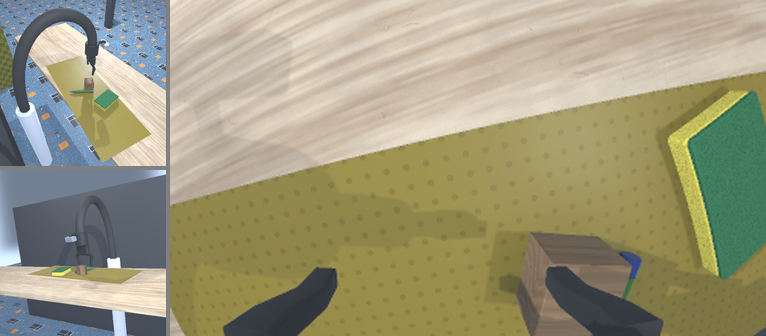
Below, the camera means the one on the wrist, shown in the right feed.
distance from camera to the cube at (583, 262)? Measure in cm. 17.2 cm.
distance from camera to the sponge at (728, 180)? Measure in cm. 19.2 cm.
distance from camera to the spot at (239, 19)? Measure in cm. 17.5 cm.
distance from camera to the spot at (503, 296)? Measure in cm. 22.0 cm.
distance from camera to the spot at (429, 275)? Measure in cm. 21.3 cm.
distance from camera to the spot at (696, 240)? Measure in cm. 22.8 cm.
